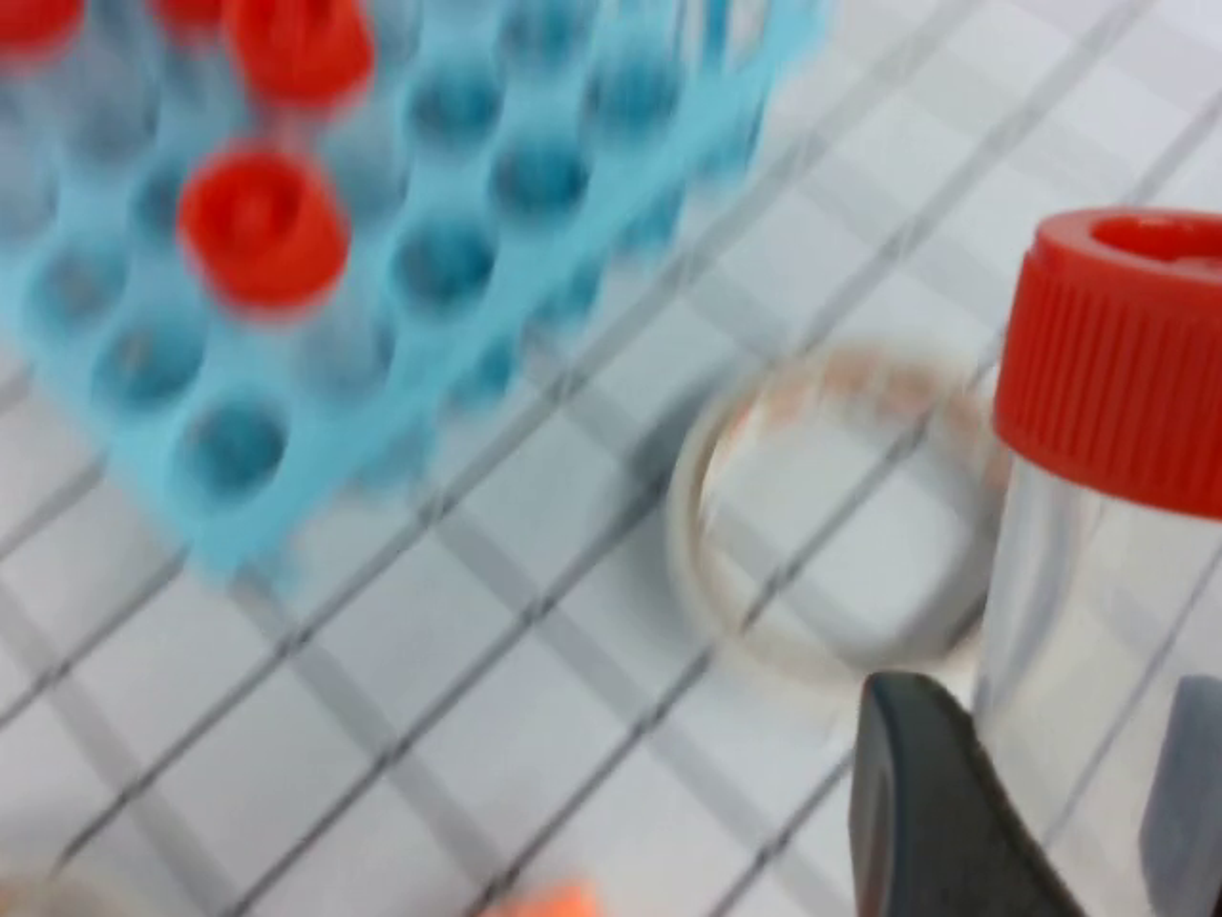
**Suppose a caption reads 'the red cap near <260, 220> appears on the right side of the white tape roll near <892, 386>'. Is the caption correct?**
no

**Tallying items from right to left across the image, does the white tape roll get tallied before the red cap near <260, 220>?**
yes

